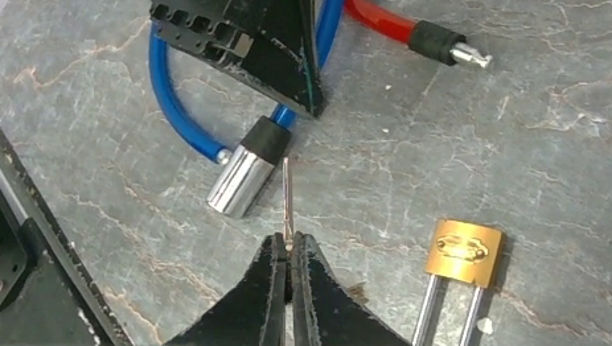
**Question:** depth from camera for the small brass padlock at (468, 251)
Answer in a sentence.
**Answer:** From the lens, the small brass padlock at (468, 251) is about 247 mm away.

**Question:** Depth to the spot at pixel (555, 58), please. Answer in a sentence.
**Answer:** The spot at pixel (555, 58) has a depth from the camera of 268 mm.

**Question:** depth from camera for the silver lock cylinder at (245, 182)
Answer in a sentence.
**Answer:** The camera sees the silver lock cylinder at (245, 182) at a depth of 328 mm.

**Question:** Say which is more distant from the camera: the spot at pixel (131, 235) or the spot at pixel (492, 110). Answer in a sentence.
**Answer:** Comparing the spot at pixel (492, 110) and the spot at pixel (131, 235), the more distant object is the spot at pixel (131, 235).

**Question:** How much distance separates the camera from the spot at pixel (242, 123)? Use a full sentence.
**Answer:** The camera's distance to the spot at pixel (242, 123) comes out to 368 mm.

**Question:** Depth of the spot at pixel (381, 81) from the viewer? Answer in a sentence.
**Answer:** The scene depth at the spot at pixel (381, 81) is 319 mm.

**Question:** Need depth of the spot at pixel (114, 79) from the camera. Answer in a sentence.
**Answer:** The distance from the camera to the spot at pixel (114, 79) is 466 mm.

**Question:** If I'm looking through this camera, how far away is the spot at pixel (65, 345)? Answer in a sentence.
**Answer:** The distance from the camera to the spot at pixel (65, 345) is 385 mm.

